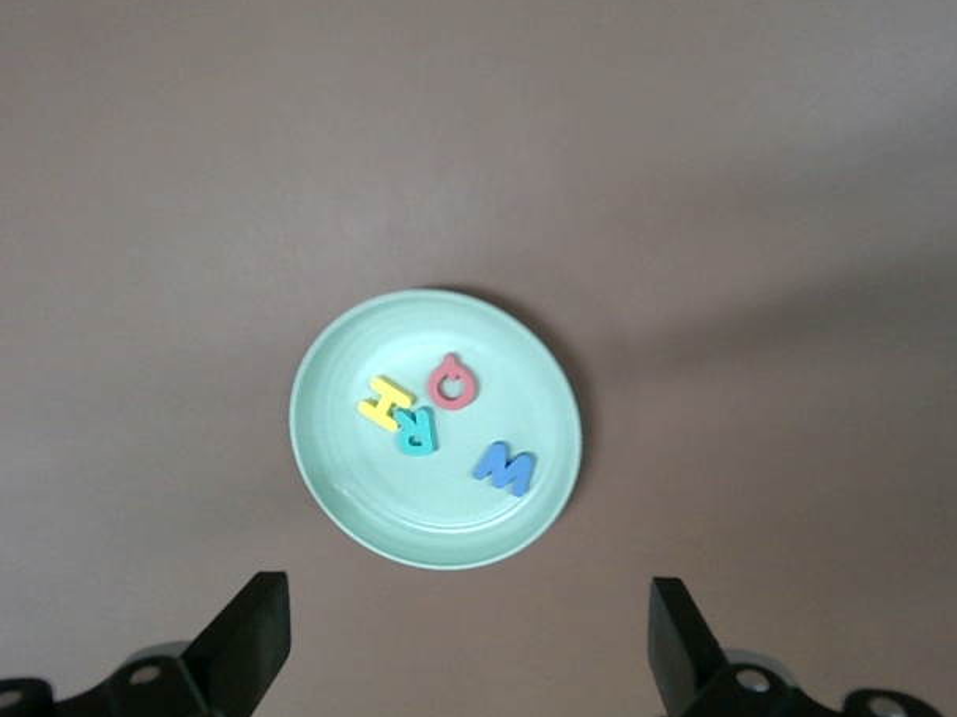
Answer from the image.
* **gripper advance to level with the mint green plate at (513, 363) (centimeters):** 25.1
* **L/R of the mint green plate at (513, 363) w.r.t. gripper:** right
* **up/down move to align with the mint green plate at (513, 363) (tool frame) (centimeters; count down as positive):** -5.0
